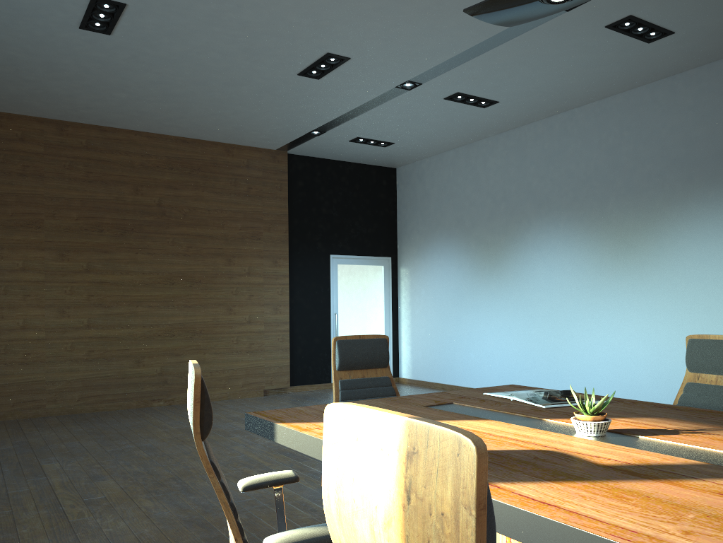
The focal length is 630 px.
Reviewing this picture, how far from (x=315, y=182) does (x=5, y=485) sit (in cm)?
653

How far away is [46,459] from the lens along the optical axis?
5.49 m

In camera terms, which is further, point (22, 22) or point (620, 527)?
point (22, 22)

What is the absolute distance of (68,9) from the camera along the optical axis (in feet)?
16.5

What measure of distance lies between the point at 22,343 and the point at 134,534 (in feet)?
16.4

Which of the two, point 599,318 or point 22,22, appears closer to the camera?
point 22,22

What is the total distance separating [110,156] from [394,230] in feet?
15.4

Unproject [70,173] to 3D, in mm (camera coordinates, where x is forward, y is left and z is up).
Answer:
(7958, 3697, 1612)

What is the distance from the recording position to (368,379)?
3.81 m

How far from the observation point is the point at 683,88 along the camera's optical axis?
21.4 ft

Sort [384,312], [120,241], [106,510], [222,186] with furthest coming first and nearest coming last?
1. [384,312]
2. [222,186]
3. [120,241]
4. [106,510]

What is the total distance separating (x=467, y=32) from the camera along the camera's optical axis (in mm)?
5528

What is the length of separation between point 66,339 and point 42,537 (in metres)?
4.80

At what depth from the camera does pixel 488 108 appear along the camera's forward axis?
25.1 feet

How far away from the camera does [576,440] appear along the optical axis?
2.26 metres

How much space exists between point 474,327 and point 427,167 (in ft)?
9.11

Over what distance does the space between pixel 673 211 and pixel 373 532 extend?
21.9ft

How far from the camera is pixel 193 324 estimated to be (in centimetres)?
878

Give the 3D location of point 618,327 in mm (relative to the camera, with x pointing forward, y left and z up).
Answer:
(7186, -2957, -305)

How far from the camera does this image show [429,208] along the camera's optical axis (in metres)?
10.1

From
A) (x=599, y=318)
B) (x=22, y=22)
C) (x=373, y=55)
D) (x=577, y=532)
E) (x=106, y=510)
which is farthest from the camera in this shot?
(x=599, y=318)

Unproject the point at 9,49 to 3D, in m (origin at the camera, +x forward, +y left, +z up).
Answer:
(5.77, 3.24, 2.31)

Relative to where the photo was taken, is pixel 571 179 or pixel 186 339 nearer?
pixel 571 179
